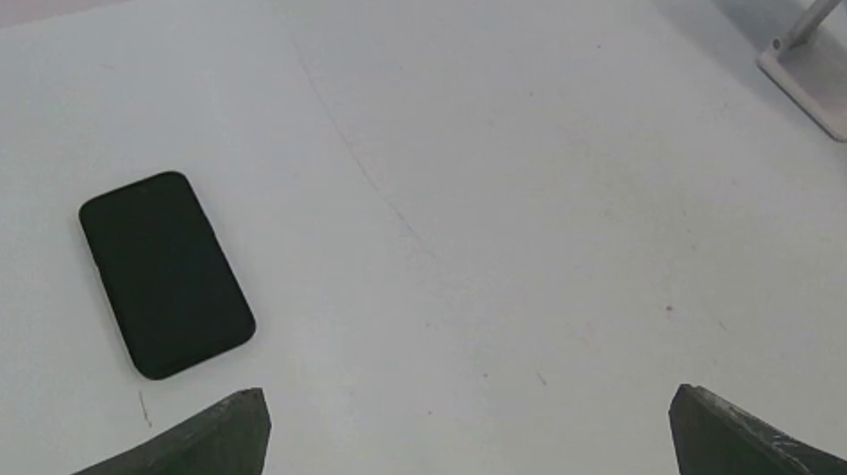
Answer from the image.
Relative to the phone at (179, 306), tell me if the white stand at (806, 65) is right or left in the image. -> right
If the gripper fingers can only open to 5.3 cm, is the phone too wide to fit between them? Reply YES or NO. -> YES
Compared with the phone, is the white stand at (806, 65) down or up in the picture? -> up
